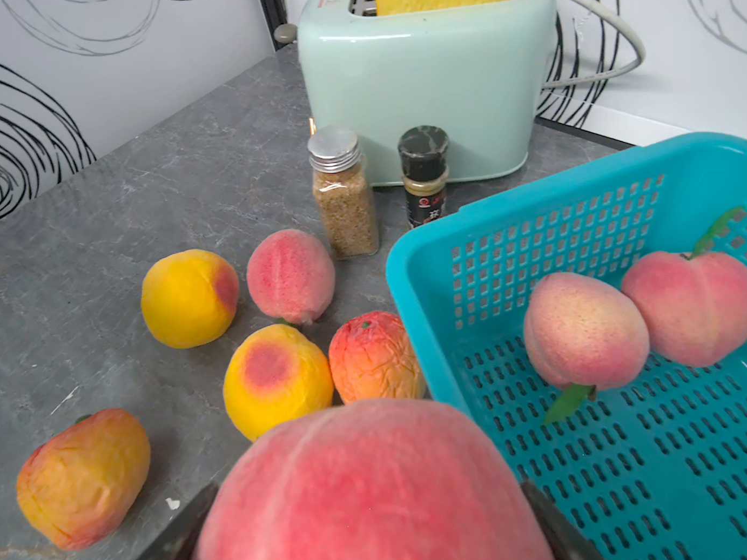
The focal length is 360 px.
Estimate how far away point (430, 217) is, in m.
0.33
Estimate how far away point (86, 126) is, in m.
0.57
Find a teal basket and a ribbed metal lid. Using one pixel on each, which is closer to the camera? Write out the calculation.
Teal basket: pixel (722, 472), depth: about 22.6 cm
Ribbed metal lid: pixel (334, 148), depth: about 28.7 cm
Depths: 22.6 < 28.7
Closer to the camera: teal basket
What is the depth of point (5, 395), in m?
0.33
